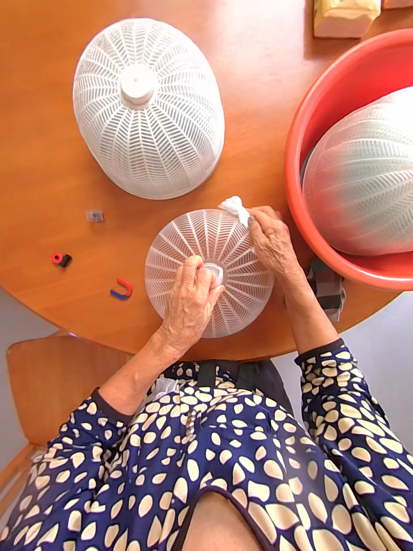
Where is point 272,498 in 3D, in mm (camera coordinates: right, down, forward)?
(54, 182, 188)

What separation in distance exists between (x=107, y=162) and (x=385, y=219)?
16.56 inches

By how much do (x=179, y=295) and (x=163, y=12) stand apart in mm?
551

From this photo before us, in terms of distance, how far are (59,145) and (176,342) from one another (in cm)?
45.6

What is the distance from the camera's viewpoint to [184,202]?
1.518ft

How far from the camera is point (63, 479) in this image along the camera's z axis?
0.799 feet

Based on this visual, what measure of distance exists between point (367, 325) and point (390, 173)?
47.78 inches

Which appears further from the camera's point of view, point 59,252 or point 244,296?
point 59,252

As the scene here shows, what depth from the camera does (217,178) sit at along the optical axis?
1.512ft

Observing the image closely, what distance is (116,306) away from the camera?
478 mm

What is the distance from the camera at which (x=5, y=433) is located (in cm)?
167.2

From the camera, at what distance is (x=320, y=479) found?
210 millimetres

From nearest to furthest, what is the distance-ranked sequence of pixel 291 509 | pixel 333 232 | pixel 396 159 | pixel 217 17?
pixel 291 509 → pixel 396 159 → pixel 333 232 → pixel 217 17

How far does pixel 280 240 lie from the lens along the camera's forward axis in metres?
0.337

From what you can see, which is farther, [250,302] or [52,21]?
[52,21]

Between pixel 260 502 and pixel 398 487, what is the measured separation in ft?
0.392

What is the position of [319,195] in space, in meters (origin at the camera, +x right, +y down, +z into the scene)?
(0.186, -0.131, 0.378)

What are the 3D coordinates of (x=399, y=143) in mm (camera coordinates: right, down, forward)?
(248, -170, 295)

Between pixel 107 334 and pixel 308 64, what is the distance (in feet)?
2.170

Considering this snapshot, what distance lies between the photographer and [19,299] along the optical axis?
47.4 centimetres

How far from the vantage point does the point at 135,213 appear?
45.2 centimetres

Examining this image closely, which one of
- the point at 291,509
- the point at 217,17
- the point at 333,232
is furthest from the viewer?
the point at 217,17
